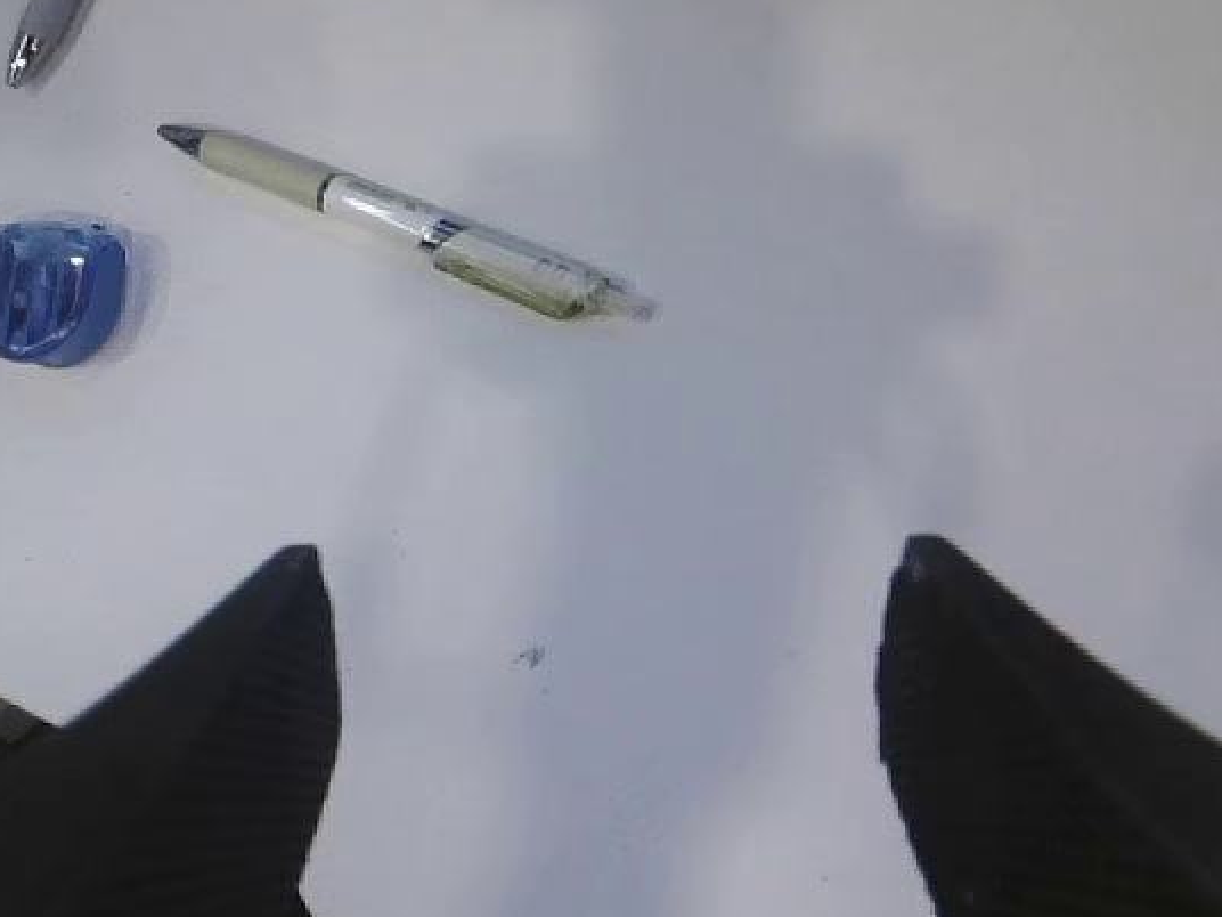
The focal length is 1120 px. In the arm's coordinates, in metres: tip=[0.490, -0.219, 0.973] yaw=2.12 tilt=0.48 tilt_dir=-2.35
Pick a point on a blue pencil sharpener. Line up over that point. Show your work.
Blue pencil sharpener: pixel (49, 288)
Going straight down, the gripper lands at: (673, 458)
Error right in the picture ≈ -0.173 m
Error up in the picture ≈ 0.047 m
Picture right, in the arm's axes = (cos(yaw), sin(yaw)) = (cos(2.12), sin(2.12)) = (-0.522, 0.853)
Picture up, in the arm's axes = (-sin(yaw), cos(yaw)) = (-0.853, -0.522)
Move = error right × picture right + error up × picture up = -0.173 × (-0.522, 0.853) + 0.047 × (-0.853, -0.522) = (0.050, -0.172) m
Target = tip + move = (0.490, -0.219) + (0.050, -0.172) = (0.540, -0.391) m
Length of the move = √(0.050² + (-0.172)²) = 0.179 m
Lined up already (within 0.02 m)? 0.179 ≥ 0.02, so no
